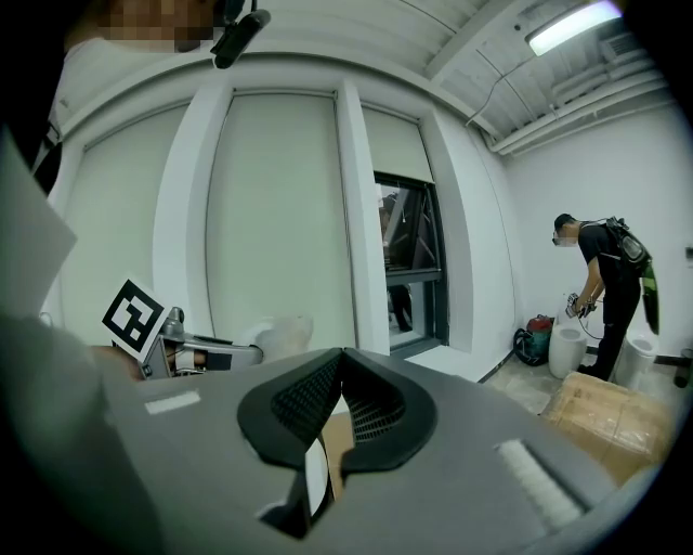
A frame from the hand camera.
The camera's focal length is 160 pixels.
Who is nearer to the camera, the surface at (447, 236) or the surface at (300, 295)?
Closer: the surface at (300, 295)
Estimate how far from the lens the surface at (404, 211) is. Answer in inches.
It's 50.7 inches away.
what is distance of the surface at (441, 217) to the camera
Answer in inches.
The camera is 48.2 inches from the surface at (441, 217).
Checking: how far is the surface at (396, 346) from the surface at (293, 199), in inches?
Around 53.6 inches.
What is the depth value of the surface at (396, 346), in inches?
Around 51.6 inches.
How far does the camera sit from the surface at (327, 363), in inches?
Looks like 3.7 inches.
